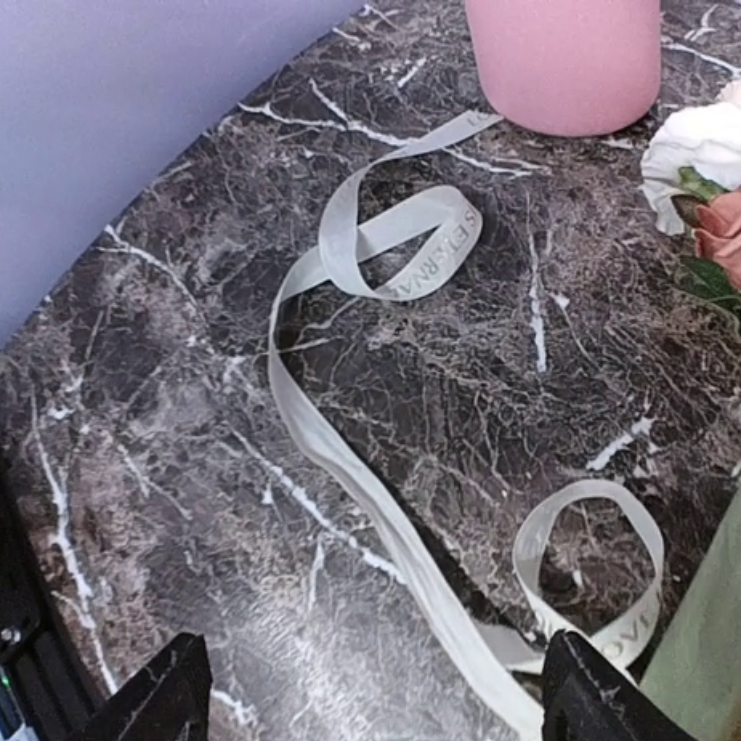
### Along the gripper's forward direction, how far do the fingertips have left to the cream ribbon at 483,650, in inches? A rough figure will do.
Roughly 3 in

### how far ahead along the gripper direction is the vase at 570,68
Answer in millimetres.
Roughly 243 mm

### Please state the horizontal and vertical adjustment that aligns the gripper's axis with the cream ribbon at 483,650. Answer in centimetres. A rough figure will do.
4 cm right, then 10 cm down

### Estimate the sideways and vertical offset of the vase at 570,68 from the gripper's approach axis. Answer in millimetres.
106 mm right, then 135 mm up

